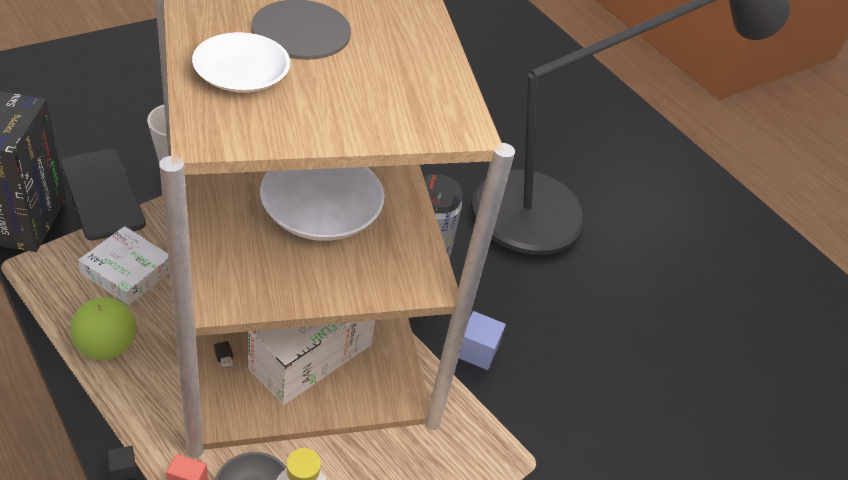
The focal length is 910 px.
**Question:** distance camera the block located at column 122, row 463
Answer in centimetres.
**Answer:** Close to 92.2cm.

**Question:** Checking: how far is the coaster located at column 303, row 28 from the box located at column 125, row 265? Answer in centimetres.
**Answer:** It's about 43.8cm.

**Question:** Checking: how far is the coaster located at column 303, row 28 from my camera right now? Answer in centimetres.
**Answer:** I'd say 81.4cm.

